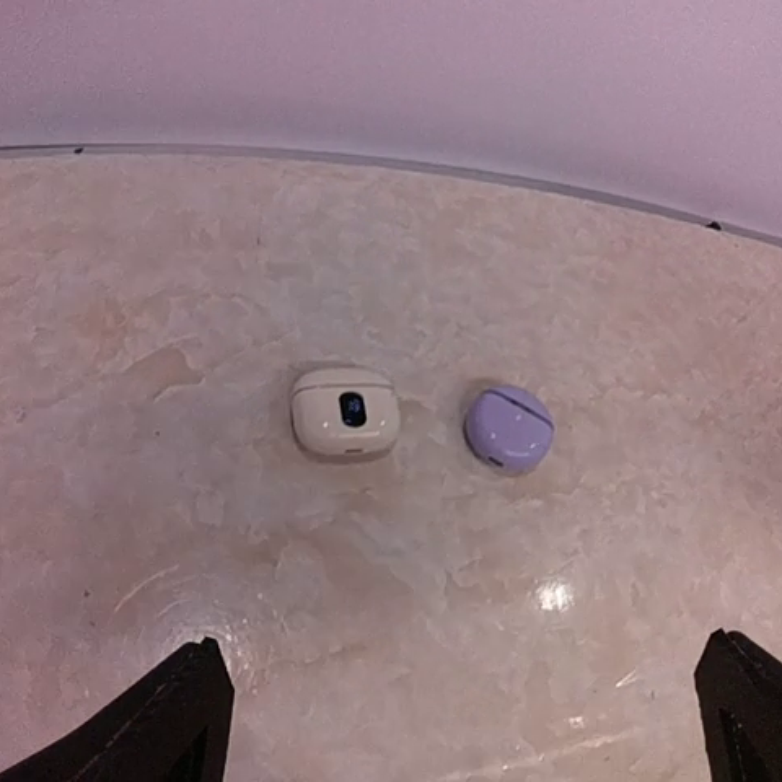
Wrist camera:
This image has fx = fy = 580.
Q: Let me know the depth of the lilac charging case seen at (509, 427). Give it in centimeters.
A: 30.5
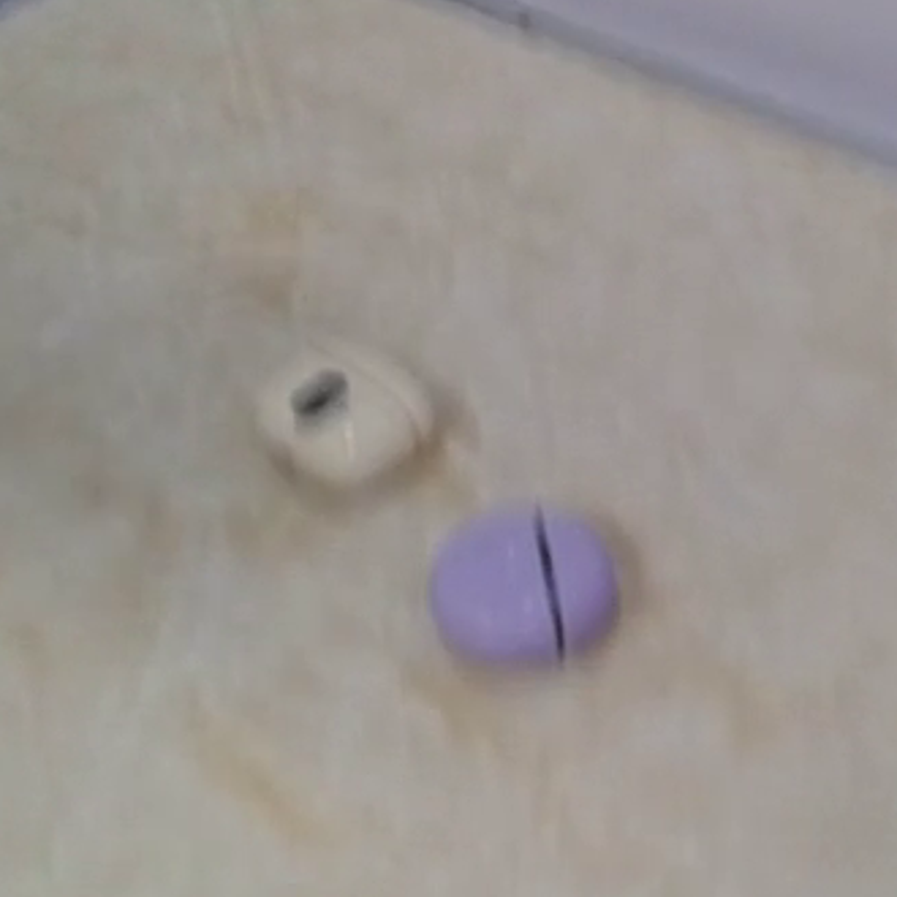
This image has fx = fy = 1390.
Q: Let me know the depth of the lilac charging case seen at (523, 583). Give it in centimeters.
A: 36.2
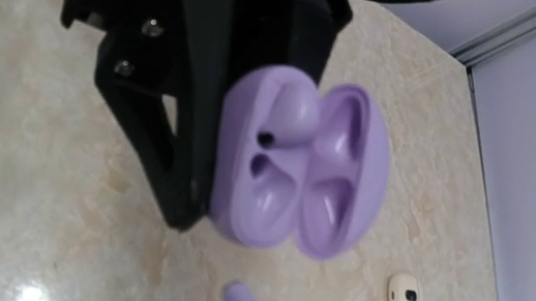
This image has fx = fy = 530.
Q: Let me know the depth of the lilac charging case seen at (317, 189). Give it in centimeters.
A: 14.1
